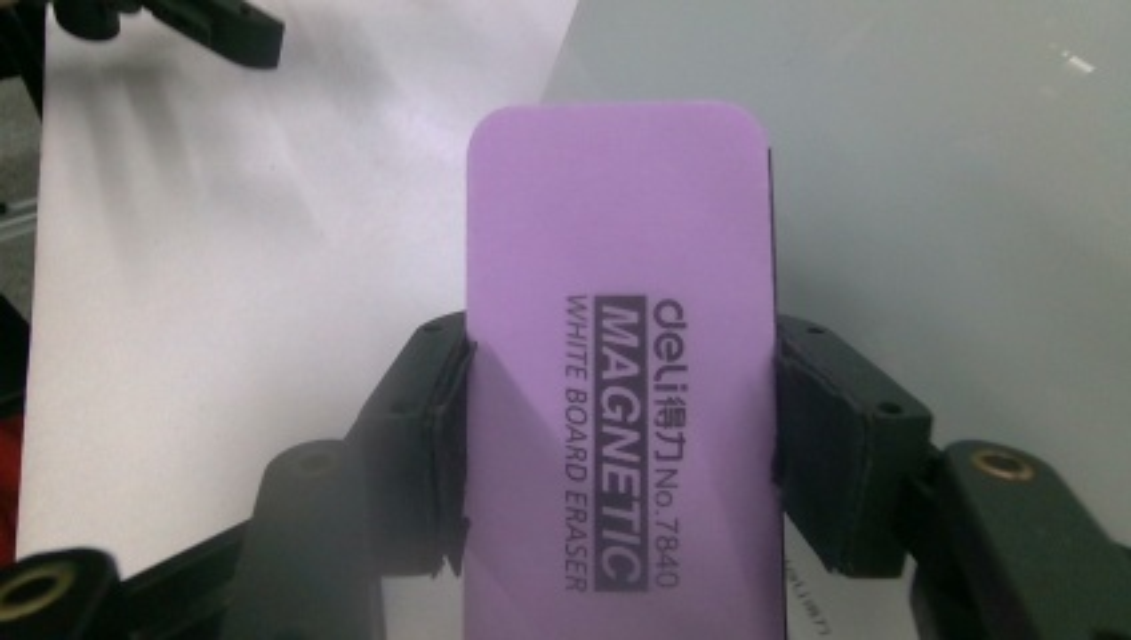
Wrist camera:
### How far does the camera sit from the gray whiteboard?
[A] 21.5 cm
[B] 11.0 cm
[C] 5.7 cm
B

